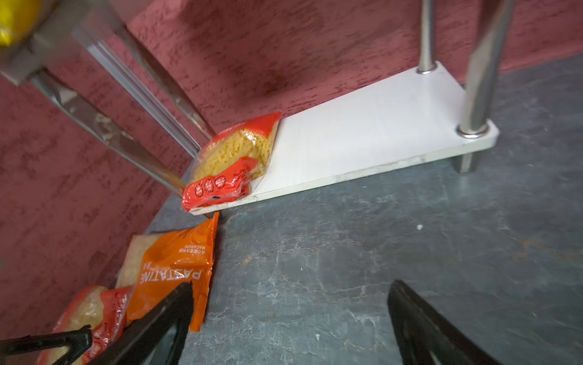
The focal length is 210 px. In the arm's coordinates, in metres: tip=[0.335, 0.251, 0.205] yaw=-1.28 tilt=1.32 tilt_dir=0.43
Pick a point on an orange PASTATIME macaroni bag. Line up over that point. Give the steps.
Orange PASTATIME macaroni bag: pixel (173, 268)
Spot straight below the gripper: (377, 357)
Offset right in the image ≈ -0.291 m
Offset up in the image ≈ 0.126 m
Image right, in the arm's axes = (cos(yaw), sin(yaw)) = (cos(-1.28), sin(-1.28)) = (0.287, -0.958)
Image up, in the arm's axes = (-sin(yaw), cos(yaw)) = (0.958, 0.287)
Move = offset right · image right + offset up · image up = -0.291 · (0.287, -0.958) + 0.126 · (0.958, 0.287) = (0.037, 0.315) m
New position = tip + move = (0.335, 0.251) + (0.037, 0.315) = (0.372, 0.566) m
Distance to move = √(0.037² + 0.315²) = 0.317 m
Lined up already (within 0.02 m)? 0.317 ≥ 0.02, so no
